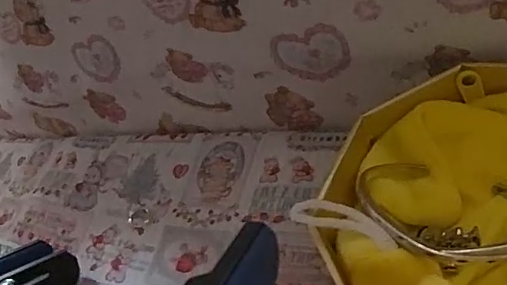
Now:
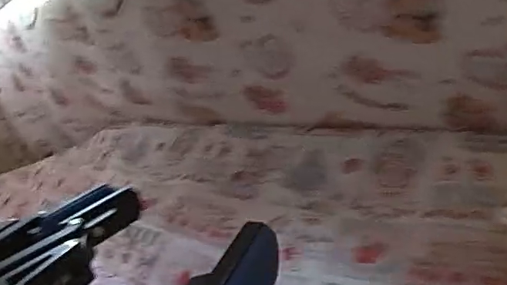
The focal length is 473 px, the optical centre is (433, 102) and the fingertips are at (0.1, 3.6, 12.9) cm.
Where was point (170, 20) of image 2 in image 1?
[13, 25]
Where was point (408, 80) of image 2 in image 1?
[224, 75]
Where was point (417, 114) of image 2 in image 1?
[241, 113]
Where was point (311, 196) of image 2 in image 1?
[140, 204]
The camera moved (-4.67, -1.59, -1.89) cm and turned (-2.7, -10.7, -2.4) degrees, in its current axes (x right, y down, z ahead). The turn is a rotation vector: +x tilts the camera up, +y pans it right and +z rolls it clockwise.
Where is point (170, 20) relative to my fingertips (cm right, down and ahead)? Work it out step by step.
In image 1: (13, 25)
Lens distortion: too large to triangulate
Estimated depth ≈ 25.2 cm
Right of the camera ≈ -15.9 cm
Down from the camera ≈ -5.0 cm
Offset = (right, down, depth) − fingertips = (-15.9, -5.0, 25.2) − (0.1, 3.6, 12.9) = (-16.0, -8.6, 12.3) cm
Would the fingertips close on that exact spot? no
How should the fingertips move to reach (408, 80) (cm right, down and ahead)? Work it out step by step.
In image 1: (224, 75)
Lens distortion: too large to triangulate
Estimated depth ≈ 25.1 cm
Right of the camera = (x − centre x) × depth ÷ focal length = (408 − 433) × 25.1 ÷ 473 = -1.3 cm
Down from the camera = (y − centre y) × depth ÷ focal length = (80 − 102) × 25.1 ÷ 473 = -1.2 cm
Offset = (right, down, depth) − fingertips = (-1.3, -1.2, 25.1) − (0.1, 3.6, 12.9) = (-1.4, -4.8, 12.2) cm
Would the fingertips close on that exact spot? no
